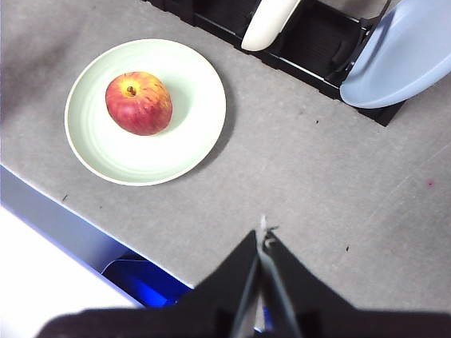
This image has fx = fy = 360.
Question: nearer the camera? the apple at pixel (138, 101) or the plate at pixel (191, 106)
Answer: apple

